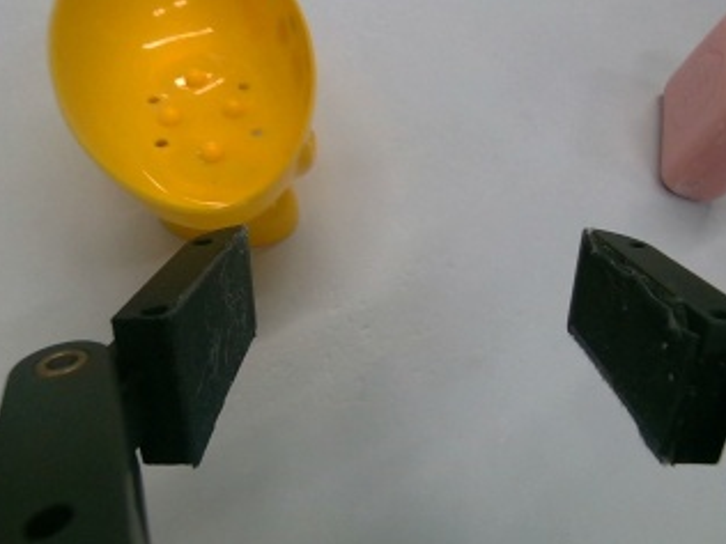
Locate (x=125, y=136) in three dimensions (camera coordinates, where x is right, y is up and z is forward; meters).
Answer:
(-0.077, 0.044, 0.164)

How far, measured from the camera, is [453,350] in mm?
170

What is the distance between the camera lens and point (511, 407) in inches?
6.39

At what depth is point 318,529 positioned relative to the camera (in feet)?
0.46

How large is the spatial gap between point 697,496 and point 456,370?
0.284 ft

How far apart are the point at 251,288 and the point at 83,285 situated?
8.5 cm

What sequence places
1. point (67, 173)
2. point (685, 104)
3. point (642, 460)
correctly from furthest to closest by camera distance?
point (685, 104)
point (67, 173)
point (642, 460)

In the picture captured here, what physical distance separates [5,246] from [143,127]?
0.06 meters

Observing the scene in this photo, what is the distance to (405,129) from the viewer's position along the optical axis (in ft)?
0.72

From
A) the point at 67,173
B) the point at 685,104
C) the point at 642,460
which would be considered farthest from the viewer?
the point at 685,104

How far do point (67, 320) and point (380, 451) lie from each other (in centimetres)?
10.6

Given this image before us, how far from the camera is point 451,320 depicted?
17.5 centimetres

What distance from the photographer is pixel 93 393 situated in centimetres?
6.7

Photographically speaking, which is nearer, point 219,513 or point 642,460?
point 219,513

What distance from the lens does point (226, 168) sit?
0.17 metres

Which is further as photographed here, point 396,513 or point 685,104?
point 685,104

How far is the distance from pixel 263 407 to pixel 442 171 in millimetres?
119

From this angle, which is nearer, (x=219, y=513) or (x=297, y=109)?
(x=219, y=513)

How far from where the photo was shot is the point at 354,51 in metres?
0.24

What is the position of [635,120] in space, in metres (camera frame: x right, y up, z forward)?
(0.136, 0.076, 0.242)

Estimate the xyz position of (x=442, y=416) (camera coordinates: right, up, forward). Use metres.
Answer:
(0.025, -0.046, 0.158)

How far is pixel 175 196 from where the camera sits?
0.520 feet

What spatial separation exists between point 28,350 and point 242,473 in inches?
2.99
